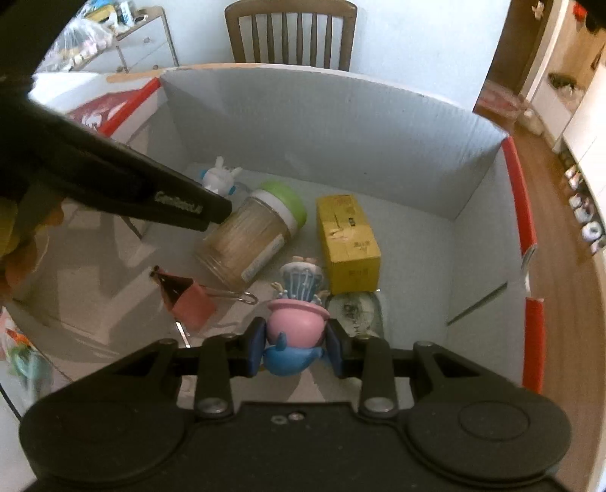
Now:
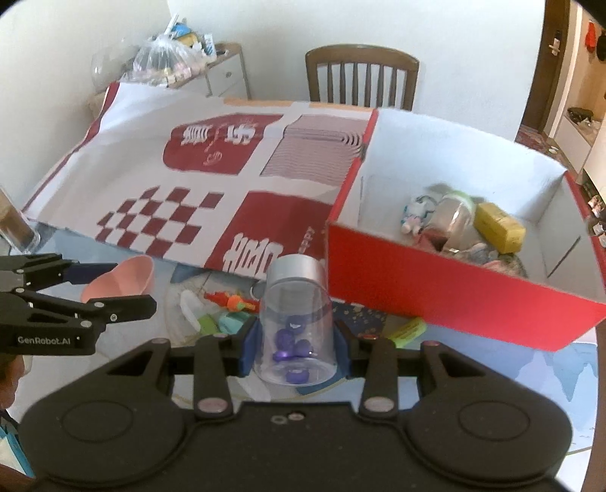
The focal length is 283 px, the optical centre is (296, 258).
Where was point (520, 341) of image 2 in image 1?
hidden
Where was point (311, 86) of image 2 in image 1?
[234, 45]
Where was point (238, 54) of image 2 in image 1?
[159, 17]
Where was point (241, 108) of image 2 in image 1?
[115, 86]
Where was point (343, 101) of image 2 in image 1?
[272, 59]
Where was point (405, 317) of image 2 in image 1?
hidden
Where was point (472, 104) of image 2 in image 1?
[425, 55]
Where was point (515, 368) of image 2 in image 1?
hidden
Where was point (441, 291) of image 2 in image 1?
hidden
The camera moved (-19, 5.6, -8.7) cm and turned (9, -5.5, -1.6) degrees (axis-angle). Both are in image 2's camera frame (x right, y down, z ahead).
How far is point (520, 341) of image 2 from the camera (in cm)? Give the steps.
Same point in image 1: hidden, so can't triangulate
Estimated depth ≈ 21.2 cm
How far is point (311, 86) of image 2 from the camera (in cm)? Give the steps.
Same point in image 1: (234, 45)
Lens distortion: too large to triangulate
Estimated depth ≈ 101.7 cm
